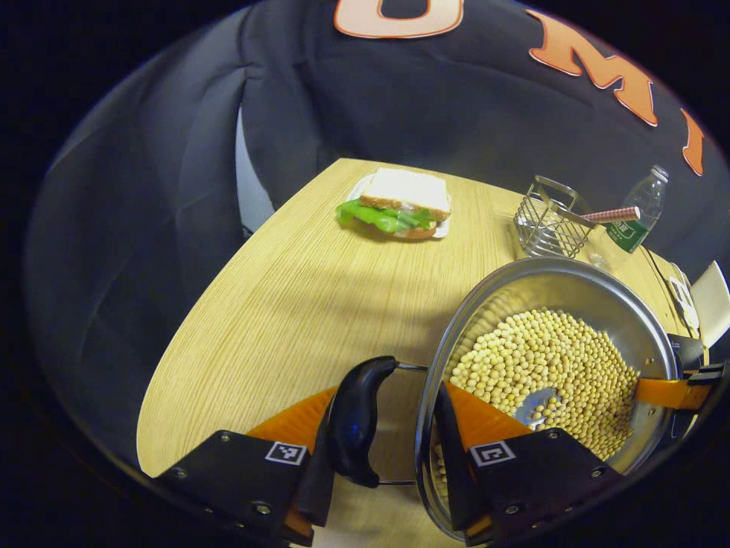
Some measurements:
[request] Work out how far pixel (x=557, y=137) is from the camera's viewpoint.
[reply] I'd estimate 31.4 cm.
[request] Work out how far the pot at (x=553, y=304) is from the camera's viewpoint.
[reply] I'd estimate 18.1 cm.
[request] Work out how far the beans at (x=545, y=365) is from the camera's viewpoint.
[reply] I'd estimate 15.4 cm.
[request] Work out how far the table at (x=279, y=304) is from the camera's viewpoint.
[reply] I'd estimate 21.4 cm.
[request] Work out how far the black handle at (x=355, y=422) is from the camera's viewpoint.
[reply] I'd estimate 9.3 cm.
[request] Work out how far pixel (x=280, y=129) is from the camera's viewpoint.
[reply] I'd estimate 48.0 cm.
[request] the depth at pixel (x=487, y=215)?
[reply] The depth is 32.8 cm.
